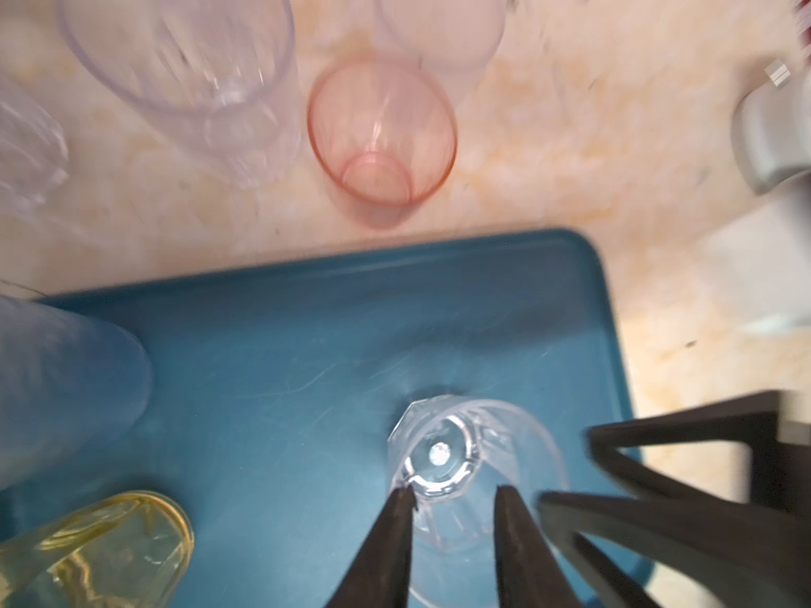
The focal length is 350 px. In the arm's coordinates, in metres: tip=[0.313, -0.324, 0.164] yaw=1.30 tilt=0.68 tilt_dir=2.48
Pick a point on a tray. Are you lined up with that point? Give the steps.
Tray: at (295, 354)
Going straight down, the gripper lands at: (385, 423)
Gap right in the image ≈ -0.059 m
Gap up in the image ≈ 0.043 m
Image right, in the arm's axes = (cos(yaw), sin(yaw)) = (cos(1.30), sin(1.30)) = (0.267, 0.964)
Image up, in the arm's axes = (-sin(yaw), cos(yaw)) = (-0.964, 0.267)
Move = gap right × image right + gap up × image up = -0.059 × (0.267, 0.964) + 0.043 × (-0.964, 0.267) = (-0.057, -0.045) m
Target = tip + move = (0.313, -0.324) + (-0.057, -0.045) = (0.256, -0.369) m
Distance to move = √((-0.057)² + (-0.045)²) = 0.073 m
Lined up (within 0.02 m)? 0.073 ≥ 0.02, so no
